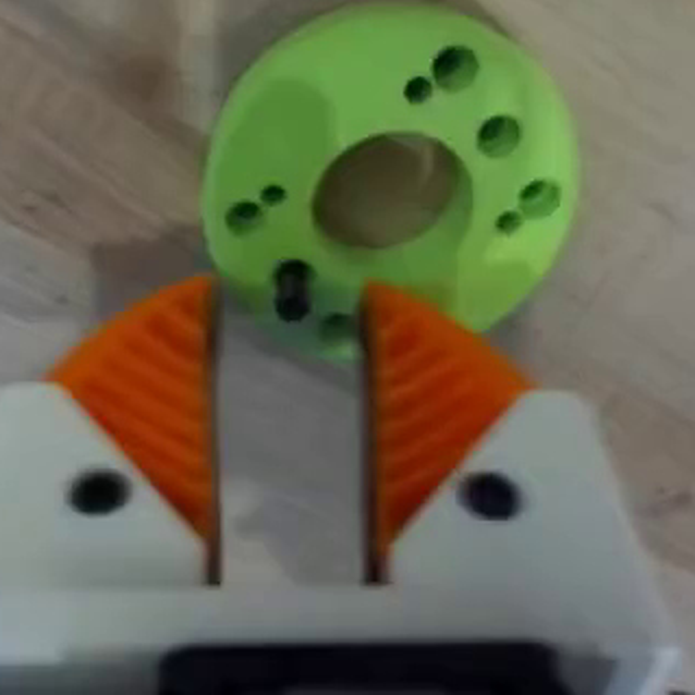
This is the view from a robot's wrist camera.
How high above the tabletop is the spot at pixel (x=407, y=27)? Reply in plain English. Its height is 1.8 centimeters.
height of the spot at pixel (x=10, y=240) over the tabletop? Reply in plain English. It's 0.0 centimeters up.
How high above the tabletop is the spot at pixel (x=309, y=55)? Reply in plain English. Its height is 1.8 centimeters.
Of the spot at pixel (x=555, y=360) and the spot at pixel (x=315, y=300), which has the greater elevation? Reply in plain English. It's the spot at pixel (x=315, y=300).
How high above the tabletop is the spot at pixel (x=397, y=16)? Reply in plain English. Its height is 1.6 centimeters.
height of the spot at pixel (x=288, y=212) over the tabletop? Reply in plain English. Its height is 2.2 centimeters.
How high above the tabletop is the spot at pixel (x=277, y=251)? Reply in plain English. It's 2.7 centimeters up.
